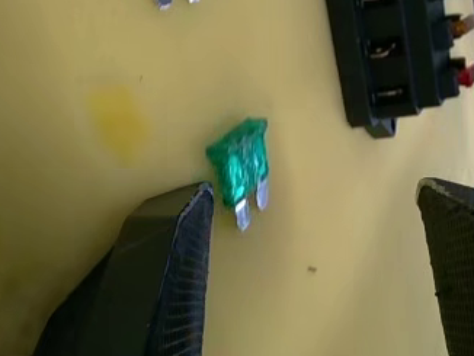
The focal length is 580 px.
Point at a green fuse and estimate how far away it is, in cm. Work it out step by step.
Pixel: (239, 164)
Opposite edges: (236, 126), (240, 230)
Apparent size = √((240 − 236)² + (230 − 126)²) = 104 px
True size ≈ 2.1 cm
Depth = focal length × true size ÷ apparent size = 580 × 2.1 ÷ 104 = 11.7 cm
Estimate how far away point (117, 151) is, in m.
0.09
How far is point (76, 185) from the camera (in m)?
0.08
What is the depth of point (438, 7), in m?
0.18
